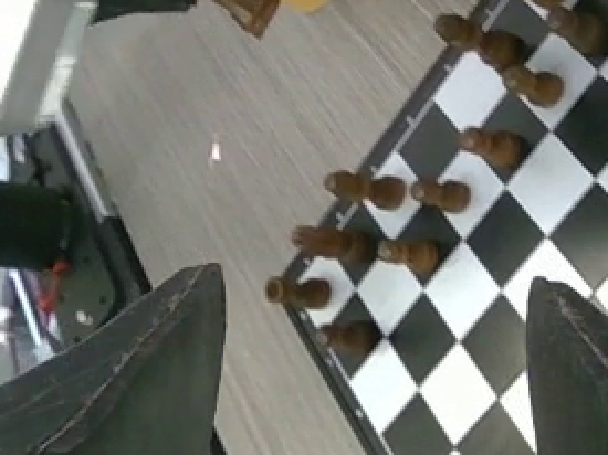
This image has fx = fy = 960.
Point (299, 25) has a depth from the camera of 559 millimetres.
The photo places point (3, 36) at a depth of 206 millimetres.
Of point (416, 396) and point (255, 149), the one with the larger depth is point (255, 149).
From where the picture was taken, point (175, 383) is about 119 millimetres away.
